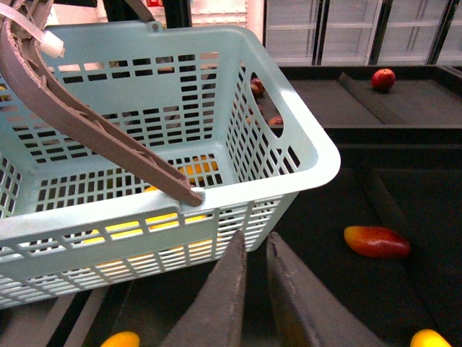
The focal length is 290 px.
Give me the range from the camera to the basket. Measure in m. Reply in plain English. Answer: 0.175 metres or so.
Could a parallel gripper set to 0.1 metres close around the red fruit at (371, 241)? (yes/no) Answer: Yes.
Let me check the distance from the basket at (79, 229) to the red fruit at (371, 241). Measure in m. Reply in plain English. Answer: My estimate is 0.552 metres.
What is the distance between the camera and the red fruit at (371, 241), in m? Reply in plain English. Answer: That's 0.570 metres.
